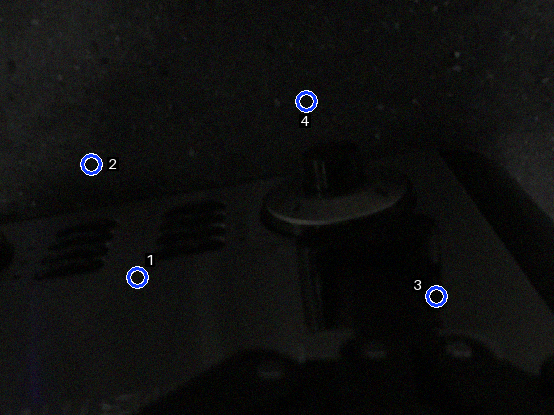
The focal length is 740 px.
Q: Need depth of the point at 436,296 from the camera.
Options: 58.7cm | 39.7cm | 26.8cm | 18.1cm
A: 18.1cm
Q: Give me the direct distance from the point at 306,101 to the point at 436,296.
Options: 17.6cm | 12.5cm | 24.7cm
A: 12.5cm
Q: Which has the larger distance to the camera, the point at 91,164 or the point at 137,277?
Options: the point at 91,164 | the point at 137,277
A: the point at 91,164
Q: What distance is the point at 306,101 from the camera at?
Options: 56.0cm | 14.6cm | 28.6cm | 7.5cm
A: 28.6cm
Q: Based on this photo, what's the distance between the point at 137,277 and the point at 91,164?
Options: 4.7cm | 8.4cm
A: 8.4cm
